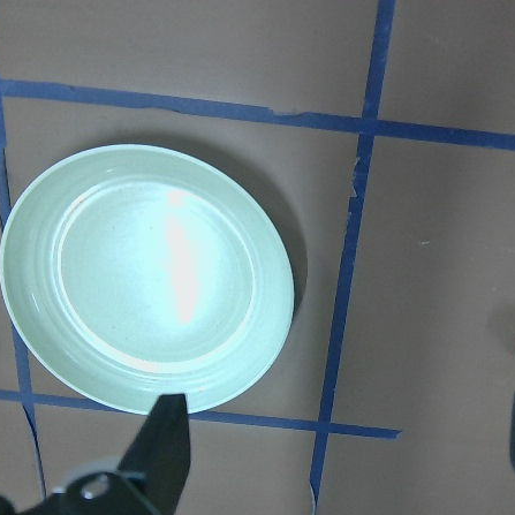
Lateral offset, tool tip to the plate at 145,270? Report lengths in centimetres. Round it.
13 cm to the left to line up with the plate at 145,270.
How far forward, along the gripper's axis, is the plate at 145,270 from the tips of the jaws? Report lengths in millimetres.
Roughly 218 mm ahead of the tips.
